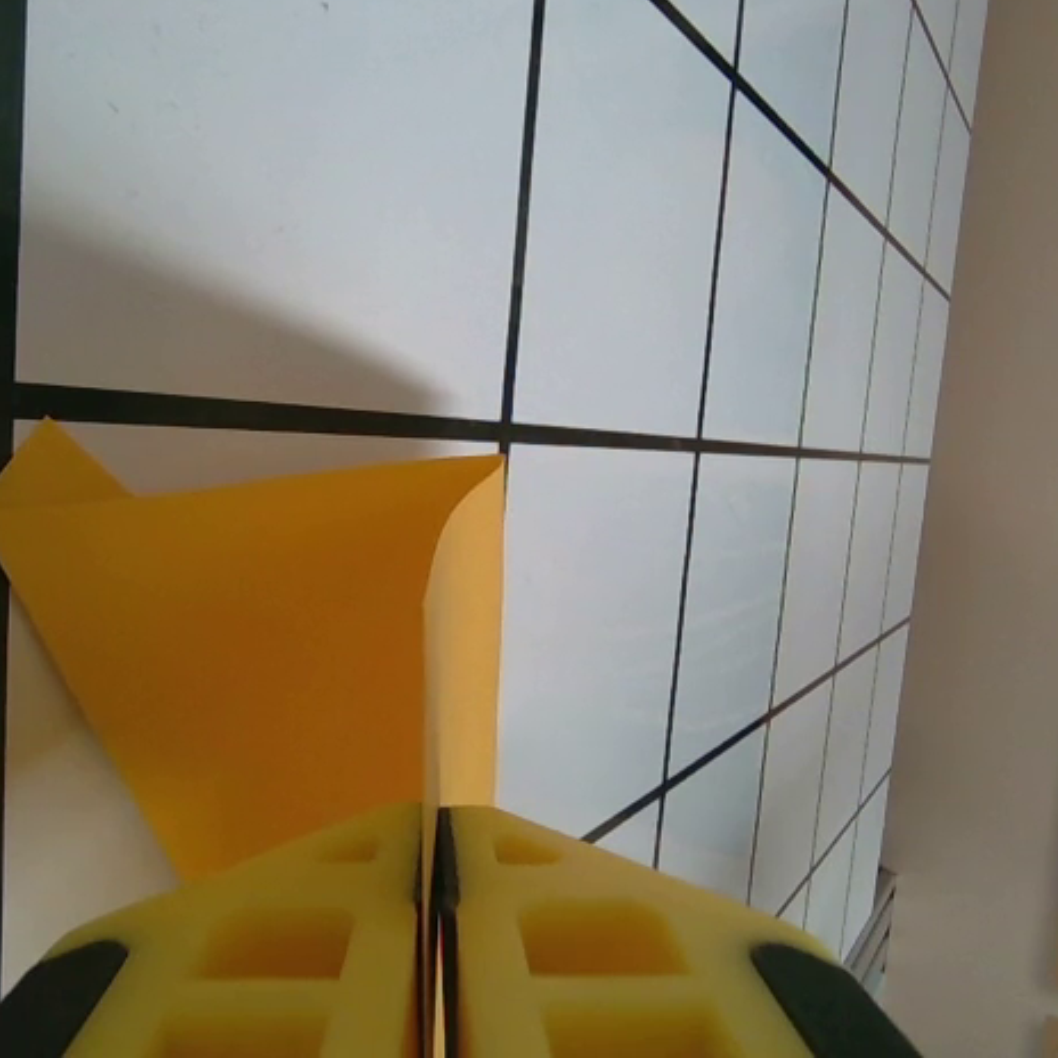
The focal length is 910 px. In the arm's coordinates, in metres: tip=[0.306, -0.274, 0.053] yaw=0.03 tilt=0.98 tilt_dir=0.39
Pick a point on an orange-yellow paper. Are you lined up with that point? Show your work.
Orange-yellow paper: pixel (272, 646)
Going straight down, the gripper lands at: (258, 776)
Gap right in the picture: about 0.000 m
Gap up in the picture: about 0.016 m
Picture right, in the arm's axes = (cos(yaw), sin(yaw)) = (cos(0.03), sin(0.03)) = (1.000, 0.030)
Picture up, in the arm's axes = (-sin(yaw), cos(yaw)) = (-0.030, 1.000)
Move = gap right * picture right + gap up * picture up = 0.000 * (1.000, 0.030) + 0.016 * (-0.030, 1.000) = (0.000, 0.016) m
Goal = tip + move = (0.306, -0.274) + (0.000, 0.016) = (0.306, -0.258) m
Length of the move = sqrt(0.000^2 + 0.016^2) = 0.016 m
Lined up (within 0.02 m)? 0.016 < 0.02, so yes
